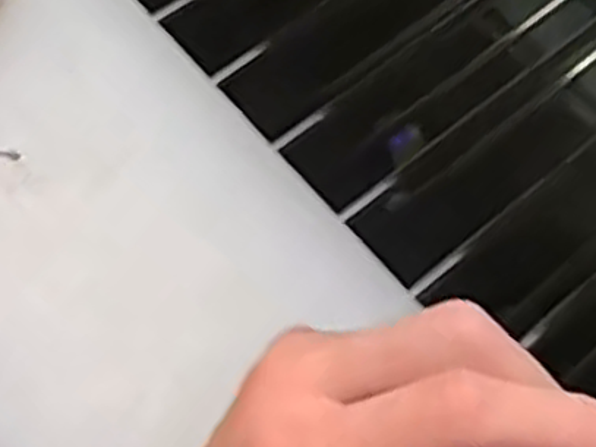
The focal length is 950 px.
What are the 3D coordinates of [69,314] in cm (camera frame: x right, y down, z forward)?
(-12.2, 4.9, 50.0)

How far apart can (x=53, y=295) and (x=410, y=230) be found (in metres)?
0.23

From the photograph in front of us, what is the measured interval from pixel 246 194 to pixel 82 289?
0.12 metres

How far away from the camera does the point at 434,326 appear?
0.25 m

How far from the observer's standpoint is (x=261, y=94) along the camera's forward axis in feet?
2.08

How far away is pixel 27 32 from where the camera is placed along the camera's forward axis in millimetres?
560

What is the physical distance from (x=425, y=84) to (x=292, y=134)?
0.11 m

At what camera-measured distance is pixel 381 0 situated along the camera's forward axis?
69.5 centimetres

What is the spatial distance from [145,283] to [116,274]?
1.7 cm

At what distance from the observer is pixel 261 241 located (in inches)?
21.86

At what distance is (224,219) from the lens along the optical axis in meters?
0.55

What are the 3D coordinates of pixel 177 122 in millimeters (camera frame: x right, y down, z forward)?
(-74, -62, 578)

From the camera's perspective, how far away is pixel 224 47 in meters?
0.64

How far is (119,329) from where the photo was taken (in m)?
0.50

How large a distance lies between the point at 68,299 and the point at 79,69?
147 mm

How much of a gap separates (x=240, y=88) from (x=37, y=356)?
235mm

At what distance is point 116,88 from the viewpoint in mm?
567

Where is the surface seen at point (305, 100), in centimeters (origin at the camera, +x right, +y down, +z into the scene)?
(0.4, -8.3, 64.5)
